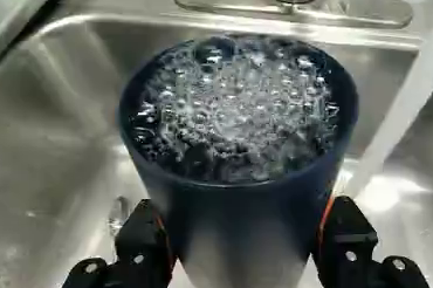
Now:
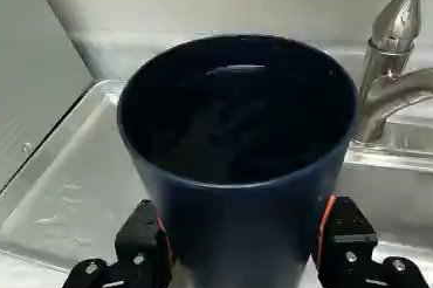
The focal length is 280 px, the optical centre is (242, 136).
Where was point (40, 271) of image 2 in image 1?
out of view
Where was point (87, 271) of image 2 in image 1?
on the gripper
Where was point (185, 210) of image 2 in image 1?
on the gripper
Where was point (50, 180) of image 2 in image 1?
out of view
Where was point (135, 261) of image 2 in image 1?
on the gripper
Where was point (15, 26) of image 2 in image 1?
out of view
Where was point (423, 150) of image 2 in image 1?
[370, 17]
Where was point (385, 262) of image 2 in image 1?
on the gripper
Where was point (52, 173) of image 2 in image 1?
out of view
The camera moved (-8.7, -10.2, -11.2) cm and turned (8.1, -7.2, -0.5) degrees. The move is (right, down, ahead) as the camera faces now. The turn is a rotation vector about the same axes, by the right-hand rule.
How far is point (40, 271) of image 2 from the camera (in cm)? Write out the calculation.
Same point in image 1: out of view, so can't triangulate
Depth ≈ 33.7 cm
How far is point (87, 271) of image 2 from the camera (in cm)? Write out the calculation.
Same point in image 1: it moves with the camera, so can't triangulate
Depth ≈ 11.7 cm
